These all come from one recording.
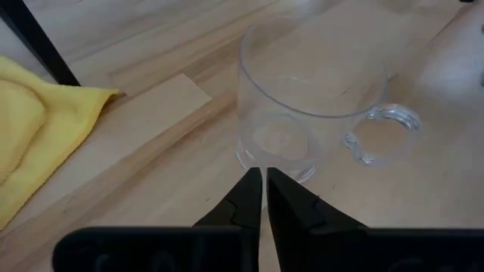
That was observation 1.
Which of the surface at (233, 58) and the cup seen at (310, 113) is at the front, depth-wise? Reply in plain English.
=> Between the surface at (233, 58) and the cup seen at (310, 113), the one that comes first in depth is the cup seen at (310, 113).
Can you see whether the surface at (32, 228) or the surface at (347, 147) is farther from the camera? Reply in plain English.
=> Comparing the surface at (347, 147) and the surface at (32, 228), the more distant object is the surface at (347, 147).
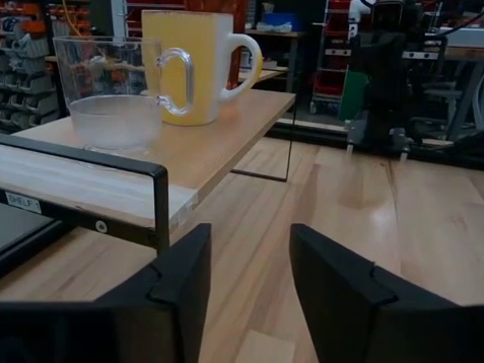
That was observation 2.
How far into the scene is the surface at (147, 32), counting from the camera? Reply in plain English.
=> Seen from the camera, the surface at (147, 32) lies at a depth of 296 millimeters.
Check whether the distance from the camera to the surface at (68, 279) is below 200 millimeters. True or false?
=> False
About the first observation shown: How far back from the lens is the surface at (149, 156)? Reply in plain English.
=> In camera coordinates, the surface at (149, 156) has a depth of 170 millimeters.
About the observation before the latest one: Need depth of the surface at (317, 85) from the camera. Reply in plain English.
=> The surface at (317, 85) sits 222 millimeters from the camera.
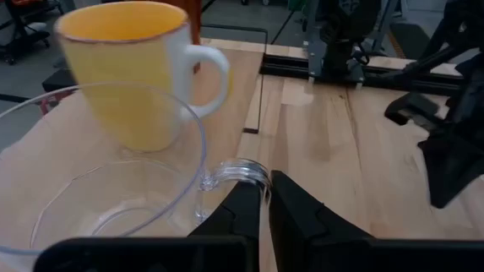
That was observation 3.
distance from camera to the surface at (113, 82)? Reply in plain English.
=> The z-distance from the camera to the surface at (113, 82) is 179 millimeters.
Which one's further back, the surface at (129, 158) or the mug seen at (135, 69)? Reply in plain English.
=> Looking at the surface at (129, 158) and the mug seen at (135, 69), the one further back is the surface at (129, 158).
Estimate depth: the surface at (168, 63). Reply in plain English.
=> From the viewpoint of this photo, the surface at (168, 63) is 182 millimeters away.
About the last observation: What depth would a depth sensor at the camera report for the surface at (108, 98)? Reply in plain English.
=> Measured from the camera, the surface at (108, 98) is 189 millimeters away.
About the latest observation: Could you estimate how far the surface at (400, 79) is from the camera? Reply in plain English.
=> Seen from the camera, the surface at (400, 79) lies at a depth of 618 millimeters.
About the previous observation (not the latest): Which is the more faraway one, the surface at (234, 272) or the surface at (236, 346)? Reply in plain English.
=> Measured from the camera, the farther of the surface at (234, 272) and the surface at (236, 346) is the surface at (234, 272).
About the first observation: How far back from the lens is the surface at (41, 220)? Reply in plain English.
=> The surface at (41, 220) lies at roughly 142 millimeters from the camera.
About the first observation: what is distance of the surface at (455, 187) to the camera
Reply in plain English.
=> The camera is separated from the surface at (455, 187) by 192 millimeters.
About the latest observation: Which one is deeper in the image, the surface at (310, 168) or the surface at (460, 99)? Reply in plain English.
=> In terms of distance to the camera, between the surface at (460, 99) and the surface at (310, 168) the larger belongs to the surface at (310, 168).
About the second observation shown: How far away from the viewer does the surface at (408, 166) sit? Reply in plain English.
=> The distance between the lens and the surface at (408, 166) is 672 millimeters.
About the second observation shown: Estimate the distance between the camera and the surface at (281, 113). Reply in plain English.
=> The camera sees the surface at (281, 113) at a depth of 425 millimeters.
